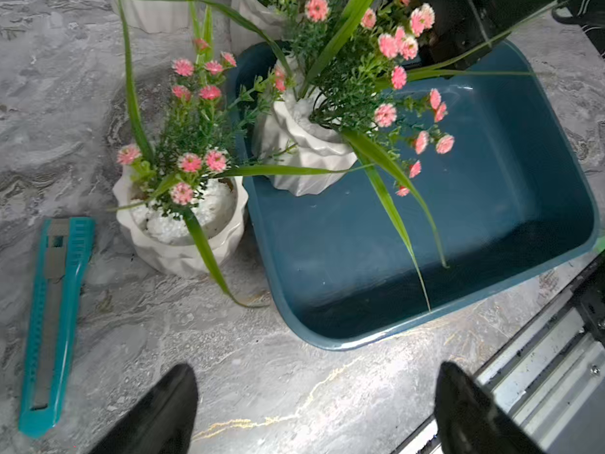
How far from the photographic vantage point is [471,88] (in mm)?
411

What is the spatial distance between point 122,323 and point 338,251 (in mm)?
192

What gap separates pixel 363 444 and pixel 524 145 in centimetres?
36.0

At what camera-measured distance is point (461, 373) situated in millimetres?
90

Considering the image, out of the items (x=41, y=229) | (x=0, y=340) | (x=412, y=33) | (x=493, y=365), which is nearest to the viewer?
(x=412, y=33)

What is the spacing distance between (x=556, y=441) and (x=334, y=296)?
0.26 meters

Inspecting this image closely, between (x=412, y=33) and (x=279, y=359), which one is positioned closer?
(x=412, y=33)

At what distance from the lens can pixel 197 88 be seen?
0.17 m

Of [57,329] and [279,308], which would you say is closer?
[279,308]

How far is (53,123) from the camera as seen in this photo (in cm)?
29.1

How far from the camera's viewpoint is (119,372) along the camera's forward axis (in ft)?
0.86

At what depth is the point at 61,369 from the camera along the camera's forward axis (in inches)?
9.75

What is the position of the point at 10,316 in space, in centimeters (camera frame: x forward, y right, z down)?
(25.5, -21.2, 6.0)

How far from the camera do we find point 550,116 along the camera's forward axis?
351mm

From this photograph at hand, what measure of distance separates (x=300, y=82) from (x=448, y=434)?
0.21 meters

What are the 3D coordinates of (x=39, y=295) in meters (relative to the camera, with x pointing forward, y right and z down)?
(0.252, -0.191, 0.046)

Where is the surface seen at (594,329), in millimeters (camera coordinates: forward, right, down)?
(365, 336, 110)

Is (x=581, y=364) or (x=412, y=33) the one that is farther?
(x=581, y=364)

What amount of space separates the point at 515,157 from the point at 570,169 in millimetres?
64

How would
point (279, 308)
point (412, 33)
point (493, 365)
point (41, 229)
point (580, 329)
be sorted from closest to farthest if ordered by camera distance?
point (412, 33) → point (279, 308) → point (41, 229) → point (493, 365) → point (580, 329)

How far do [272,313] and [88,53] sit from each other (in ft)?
0.94

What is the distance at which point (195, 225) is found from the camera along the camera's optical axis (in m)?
0.19

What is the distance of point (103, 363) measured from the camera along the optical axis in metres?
0.26
